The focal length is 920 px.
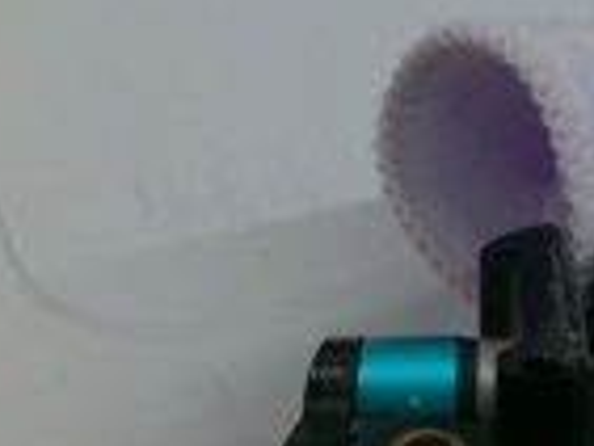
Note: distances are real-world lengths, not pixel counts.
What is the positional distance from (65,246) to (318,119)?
51 millimetres

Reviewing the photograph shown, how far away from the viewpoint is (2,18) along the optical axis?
0.628 feet

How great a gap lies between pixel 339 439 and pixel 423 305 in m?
0.08

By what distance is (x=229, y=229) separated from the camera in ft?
0.53

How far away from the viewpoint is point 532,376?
0.08 metres

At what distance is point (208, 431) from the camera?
140 mm

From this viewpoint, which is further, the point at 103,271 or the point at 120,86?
the point at 120,86

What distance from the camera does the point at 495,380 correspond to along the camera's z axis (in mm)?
81

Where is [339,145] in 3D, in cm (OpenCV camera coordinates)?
(0.9, -1.5, 17.6)

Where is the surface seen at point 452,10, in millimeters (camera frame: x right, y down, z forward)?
(35, -47, 201)

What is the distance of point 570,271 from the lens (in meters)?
0.10

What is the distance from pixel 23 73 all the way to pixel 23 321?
5.4 cm

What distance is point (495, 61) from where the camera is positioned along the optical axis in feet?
0.40

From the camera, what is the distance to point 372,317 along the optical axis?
15.3 cm

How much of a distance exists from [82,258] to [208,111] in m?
0.04

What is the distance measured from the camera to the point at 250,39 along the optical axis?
0.19 m

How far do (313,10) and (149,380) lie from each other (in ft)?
0.30

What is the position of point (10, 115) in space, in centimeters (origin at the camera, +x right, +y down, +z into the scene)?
(-4.9, -1.9, 17.6)

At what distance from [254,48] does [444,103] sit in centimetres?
7.1
